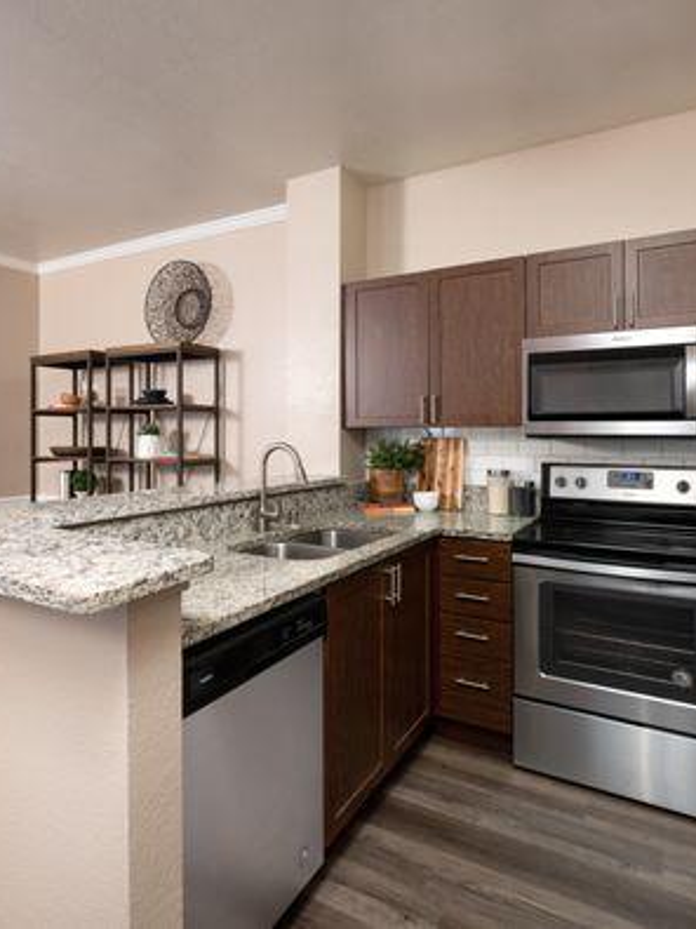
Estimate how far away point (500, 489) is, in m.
3.000
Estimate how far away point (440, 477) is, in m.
3.268
